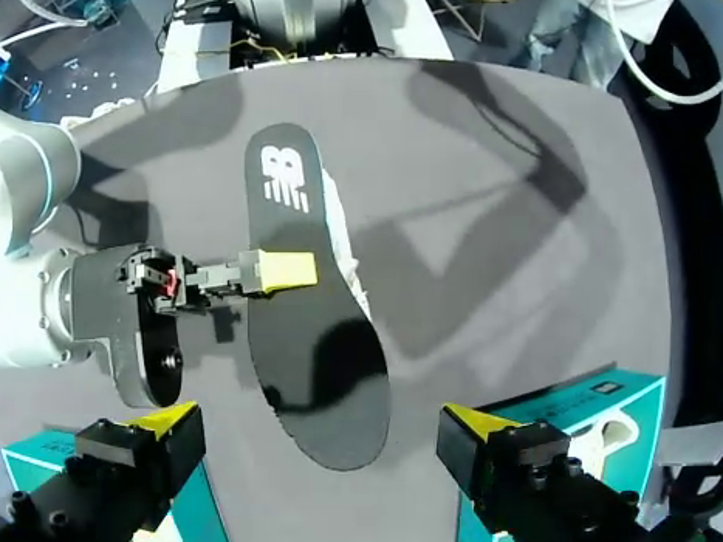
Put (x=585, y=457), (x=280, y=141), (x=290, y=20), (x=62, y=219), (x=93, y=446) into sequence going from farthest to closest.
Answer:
(x=290, y=20) > (x=62, y=219) > (x=585, y=457) > (x=280, y=141) > (x=93, y=446)

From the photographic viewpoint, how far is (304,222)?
0.746ft

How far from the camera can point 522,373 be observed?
0.469 metres

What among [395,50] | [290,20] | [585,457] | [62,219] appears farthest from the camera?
[395,50]

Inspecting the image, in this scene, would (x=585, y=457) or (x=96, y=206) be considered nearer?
(x=585, y=457)

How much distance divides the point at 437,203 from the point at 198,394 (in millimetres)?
453

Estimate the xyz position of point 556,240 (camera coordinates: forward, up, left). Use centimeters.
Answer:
(50.0, 5.7, -34.2)

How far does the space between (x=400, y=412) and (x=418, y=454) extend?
0.080 m

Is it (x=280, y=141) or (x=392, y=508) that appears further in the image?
(x=392, y=508)

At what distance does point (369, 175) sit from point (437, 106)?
186mm

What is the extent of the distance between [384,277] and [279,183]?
257 mm

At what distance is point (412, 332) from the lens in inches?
17.96

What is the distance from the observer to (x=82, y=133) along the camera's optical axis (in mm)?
426

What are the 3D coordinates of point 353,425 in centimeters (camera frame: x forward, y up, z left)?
(20.5, -10.4, 0.4)

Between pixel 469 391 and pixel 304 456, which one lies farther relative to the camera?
pixel 469 391

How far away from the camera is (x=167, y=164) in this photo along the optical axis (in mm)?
441

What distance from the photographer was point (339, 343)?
0.706 feet

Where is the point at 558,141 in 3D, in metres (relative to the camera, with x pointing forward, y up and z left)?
(0.524, 0.257, -0.388)

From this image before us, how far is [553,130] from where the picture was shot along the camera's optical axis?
525mm

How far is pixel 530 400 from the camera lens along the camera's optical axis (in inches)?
18.08

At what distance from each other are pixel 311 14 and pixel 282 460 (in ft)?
3.082

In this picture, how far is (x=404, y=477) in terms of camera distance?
0.431m

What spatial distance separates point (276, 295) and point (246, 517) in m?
0.436
